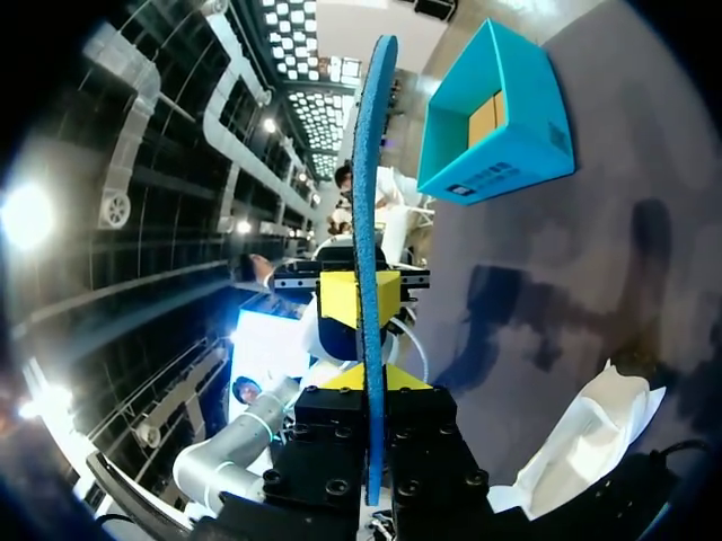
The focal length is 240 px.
What's the distance to pixel <455, 103> from the camera position (feet)? Just the number.
1.6
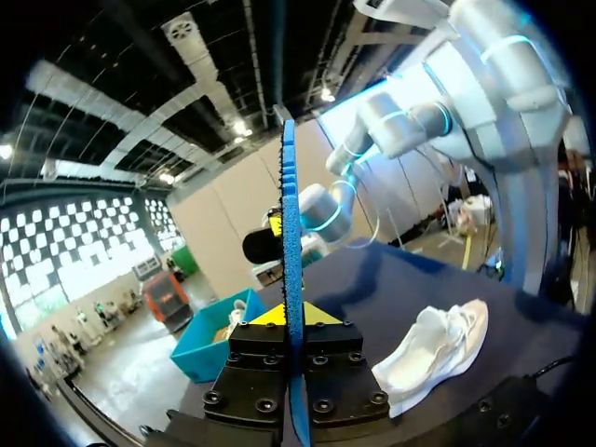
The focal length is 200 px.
What's the distance to pixel <215, 87> from the camera position (feet)? Just the number.
12.3
